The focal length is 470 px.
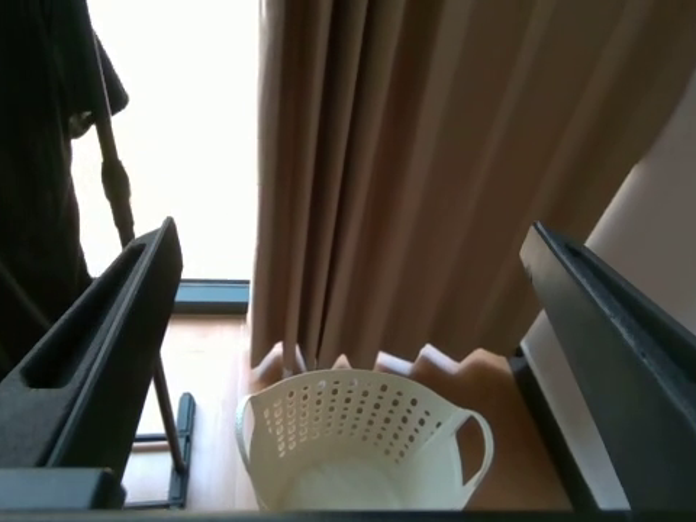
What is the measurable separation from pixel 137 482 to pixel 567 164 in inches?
48.52

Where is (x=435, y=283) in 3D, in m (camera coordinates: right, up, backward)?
(0.224, -0.059, -1.232)

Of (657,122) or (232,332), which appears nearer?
(657,122)

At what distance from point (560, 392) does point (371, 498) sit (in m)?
0.575

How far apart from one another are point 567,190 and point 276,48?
2.424 ft

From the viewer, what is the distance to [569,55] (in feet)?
2.977

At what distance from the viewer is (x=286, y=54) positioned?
0.828 m

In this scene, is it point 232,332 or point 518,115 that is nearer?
point 518,115

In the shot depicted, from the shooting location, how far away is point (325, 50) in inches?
32.49

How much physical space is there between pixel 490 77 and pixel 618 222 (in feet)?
1.596

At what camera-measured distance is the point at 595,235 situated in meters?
1.189

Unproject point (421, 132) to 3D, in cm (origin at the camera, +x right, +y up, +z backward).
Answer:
(14.2, 25.3, -93.6)

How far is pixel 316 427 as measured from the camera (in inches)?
44.30

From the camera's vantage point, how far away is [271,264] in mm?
1130

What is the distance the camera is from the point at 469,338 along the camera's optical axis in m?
1.400

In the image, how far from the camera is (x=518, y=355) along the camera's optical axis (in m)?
1.460

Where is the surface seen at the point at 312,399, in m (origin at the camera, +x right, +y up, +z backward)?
(-0.084, -0.319, -1.069)

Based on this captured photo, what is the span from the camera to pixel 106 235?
137.4 centimetres

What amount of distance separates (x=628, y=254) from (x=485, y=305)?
0.370m

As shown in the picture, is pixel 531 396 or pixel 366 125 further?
pixel 531 396

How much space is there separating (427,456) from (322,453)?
265mm
